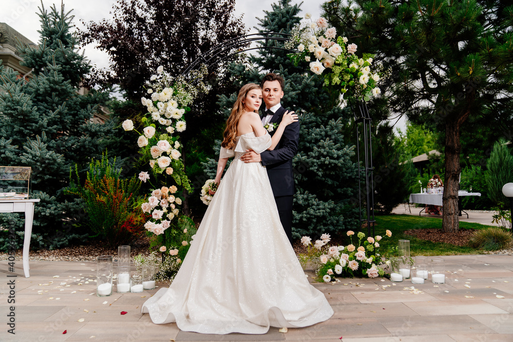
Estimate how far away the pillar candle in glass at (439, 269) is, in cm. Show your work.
Opposite edges: (438, 258), (438, 283)
Physical size ≈ 29.1 cm
Size in the image = 283 - 258 = 25 px
Focal length ≈ 310 px
Depth = focal length * physical size / size in the image = 310 * 29.1 / 25 = 360.8 cm
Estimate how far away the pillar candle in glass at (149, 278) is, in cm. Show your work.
Opposite edges: (148, 265), (148, 289)
Physical size ≈ 27.6 cm
Size in the image = 289 - 265 = 24 px
Depth = focal length * physical size / size in the image = 310 * 27.6 / 24 = 356.5 cm
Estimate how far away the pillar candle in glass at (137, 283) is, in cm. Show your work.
Opposite edges: (136, 271), (136, 292)
Physical size ≈ 23.6 cm
Size in the image = 292 - 271 = 21 px
Depth = focal length * physical size / size in the image = 310 * 23.6 / 21 = 348.4 cm
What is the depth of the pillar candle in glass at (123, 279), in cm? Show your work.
Opposite edges: (123, 265), (123, 292)
Physical size ≈ 29.3 cm
Size in the image = 292 - 265 = 27 px
Depth = focal length * physical size / size in the image = 310 * 29.3 / 27 = 336.4 cm
